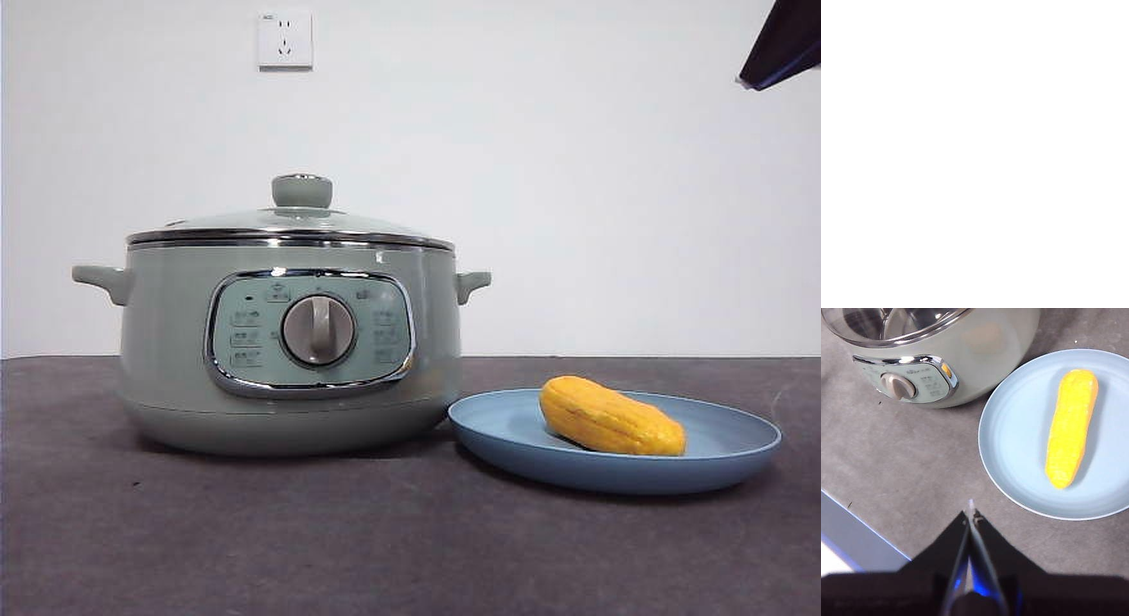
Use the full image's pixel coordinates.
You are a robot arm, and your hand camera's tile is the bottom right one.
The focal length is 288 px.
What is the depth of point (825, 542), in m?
0.38
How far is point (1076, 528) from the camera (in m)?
0.30
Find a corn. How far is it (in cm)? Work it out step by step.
Position in the image: (1071, 426)
Endpoints: (1058, 488), (1082, 370)
Size in pixels = sqrt((1082 - 1058)**2 + (488 - 370)**2) = 120 px
True size ~ 13.1 cm
Distance = focal length * true size / size in pixels = 288 * 13.1 / 120 = 31.4 cm
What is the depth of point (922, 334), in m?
0.27
